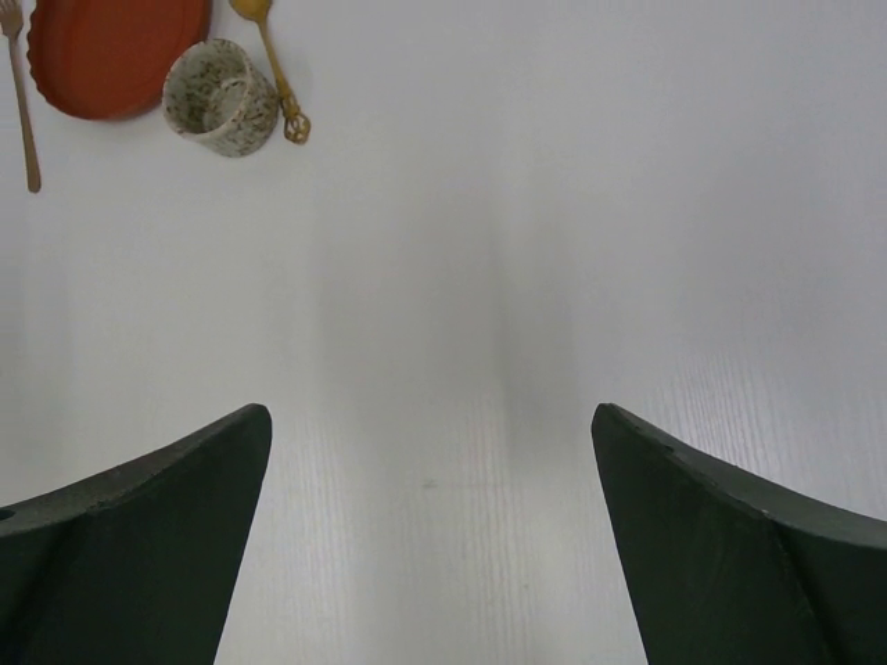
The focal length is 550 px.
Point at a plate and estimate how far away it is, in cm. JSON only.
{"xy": [103, 56], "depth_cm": 44.2}
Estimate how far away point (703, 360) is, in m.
0.294
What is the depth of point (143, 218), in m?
0.411
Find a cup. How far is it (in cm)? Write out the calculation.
Pixel: (219, 103)
Opposite edges: (170, 70), (275, 123)
Size in pixels = √((275 − 170)² + (123 − 70)²) = 118 px
Real size ≈ 7.7 cm
Depth = focal length × real size ÷ size in pixels = 550 × 7.7 ÷ 118 = 35.9 cm
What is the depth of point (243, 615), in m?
0.350
